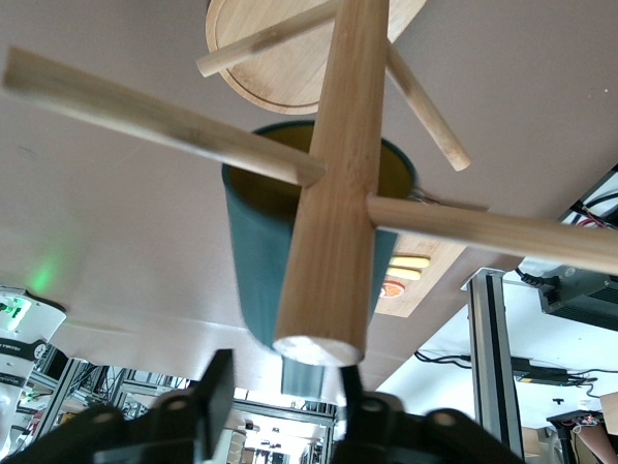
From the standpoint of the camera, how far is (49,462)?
0.090 meters

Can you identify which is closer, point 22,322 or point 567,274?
point 567,274

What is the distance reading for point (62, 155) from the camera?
52.0 centimetres

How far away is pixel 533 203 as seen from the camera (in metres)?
0.471

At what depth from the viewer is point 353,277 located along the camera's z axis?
0.101 metres

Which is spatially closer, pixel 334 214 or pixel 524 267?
pixel 334 214

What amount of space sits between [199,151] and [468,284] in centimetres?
60.3

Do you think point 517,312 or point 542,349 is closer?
point 517,312

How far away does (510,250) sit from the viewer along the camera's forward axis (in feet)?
0.313

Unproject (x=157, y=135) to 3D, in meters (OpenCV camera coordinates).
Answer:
(-0.034, -0.022, 0.090)

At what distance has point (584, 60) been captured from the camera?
32.2 cm

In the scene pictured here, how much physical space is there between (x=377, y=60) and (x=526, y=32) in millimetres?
233

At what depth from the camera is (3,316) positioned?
1001 millimetres

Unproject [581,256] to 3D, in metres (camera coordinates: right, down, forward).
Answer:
(0.059, 0.005, 0.087)

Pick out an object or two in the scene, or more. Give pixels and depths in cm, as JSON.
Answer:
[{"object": "cup", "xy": [254, 243], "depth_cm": 15.2}]

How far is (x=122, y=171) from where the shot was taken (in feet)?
1.738

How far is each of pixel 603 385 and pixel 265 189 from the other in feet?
4.012

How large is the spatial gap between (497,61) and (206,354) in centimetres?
119.2
